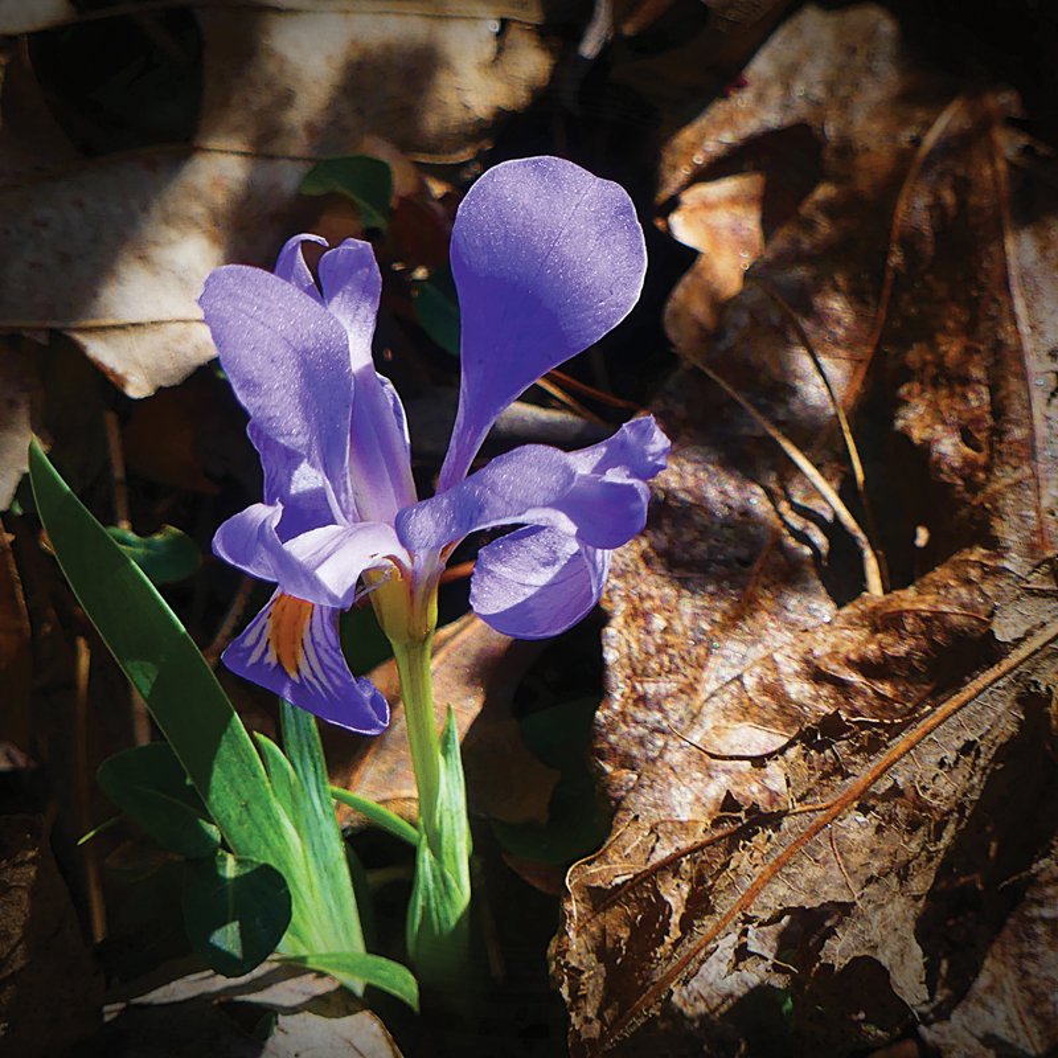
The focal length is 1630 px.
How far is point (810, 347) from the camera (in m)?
0.202
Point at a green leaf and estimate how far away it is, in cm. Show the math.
Position in the image: (164, 672)
Endpoints: (29, 450), (287, 866)
Size in pixels = sqrt((287 - 29)**2 + (866 - 450)**2) = 490 px
True size ~ 4.6 cm
Depth = focal length * true size / size in pixels = 1630 * 4.6 / 490 = 15.3 cm
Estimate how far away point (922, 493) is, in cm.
19.4
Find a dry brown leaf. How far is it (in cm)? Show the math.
Position in the image: (364, 81)
Endpoints: (205, 86), (549, 76)
Size in pixels = sqrt((549 - 205)**2 + (86 - 76)**2) = 344 px
True size ~ 4.4 cm
Depth = focal length * true size / size in pixels = 1630 * 4.4 / 344 = 20.8 cm
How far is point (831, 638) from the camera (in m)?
0.180
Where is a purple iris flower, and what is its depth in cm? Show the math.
Position in the image: (360, 439)
Endpoints: (277, 693), (586, 173)
Size in pixels = sqrt((586 - 277)**2 + (693 - 173)**2) = 605 px
True size ~ 5.2 cm
Depth = focal length * true size / size in pixels = 1630 * 5.2 / 605 = 14.0 cm
